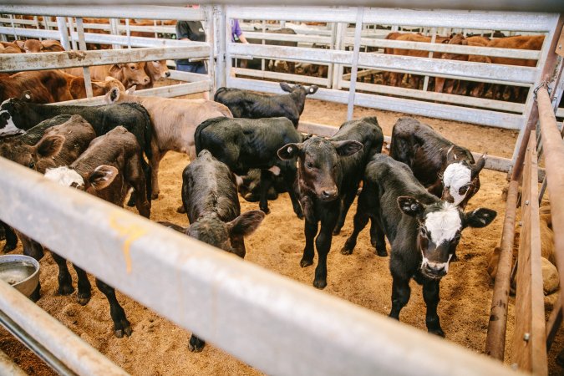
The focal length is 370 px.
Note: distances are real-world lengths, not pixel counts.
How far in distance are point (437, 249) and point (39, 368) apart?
2912mm

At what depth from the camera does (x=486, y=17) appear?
15.0 ft

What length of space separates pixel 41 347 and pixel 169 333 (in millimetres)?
1988

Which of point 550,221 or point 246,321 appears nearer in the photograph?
point 246,321

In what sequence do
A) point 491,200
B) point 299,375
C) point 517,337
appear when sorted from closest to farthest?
point 299,375 < point 517,337 < point 491,200

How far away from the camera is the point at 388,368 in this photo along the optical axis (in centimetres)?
42

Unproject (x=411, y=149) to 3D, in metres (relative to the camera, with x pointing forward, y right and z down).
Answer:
(4.73, 1.68, -0.50)

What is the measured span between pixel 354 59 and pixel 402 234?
3222 mm

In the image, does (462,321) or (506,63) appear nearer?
(462,321)

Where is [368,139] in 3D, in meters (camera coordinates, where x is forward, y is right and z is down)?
(4.49, 1.06, -0.59)

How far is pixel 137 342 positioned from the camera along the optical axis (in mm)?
2850

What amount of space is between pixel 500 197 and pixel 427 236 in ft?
10.5

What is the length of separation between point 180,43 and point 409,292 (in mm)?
6116

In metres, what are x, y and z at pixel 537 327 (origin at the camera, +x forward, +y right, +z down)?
(1.35, 0.95, 0.52)

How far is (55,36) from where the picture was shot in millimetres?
8164

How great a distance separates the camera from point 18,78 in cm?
571

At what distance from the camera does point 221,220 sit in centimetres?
281

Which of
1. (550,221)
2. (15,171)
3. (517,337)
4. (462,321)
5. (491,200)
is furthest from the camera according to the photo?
(491,200)

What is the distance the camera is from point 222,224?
102 inches

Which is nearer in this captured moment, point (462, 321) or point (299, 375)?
point (299, 375)

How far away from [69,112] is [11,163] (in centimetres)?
425

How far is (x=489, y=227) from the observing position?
450cm

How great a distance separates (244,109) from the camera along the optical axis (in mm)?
5934
